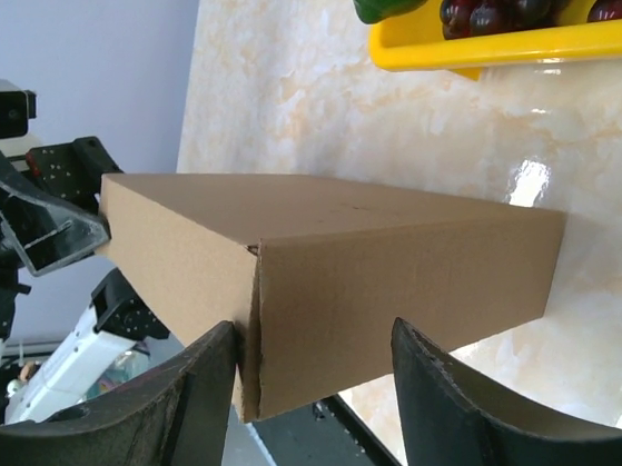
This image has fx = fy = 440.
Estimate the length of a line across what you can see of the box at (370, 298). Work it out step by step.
Real span ≈ 22.0 cm
Edge pixels: (142, 298), (546, 298)
Apparent span = 546 − 142 = 404 px
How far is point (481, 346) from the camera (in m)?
0.281
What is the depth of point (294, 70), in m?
0.454
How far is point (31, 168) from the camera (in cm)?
36.1
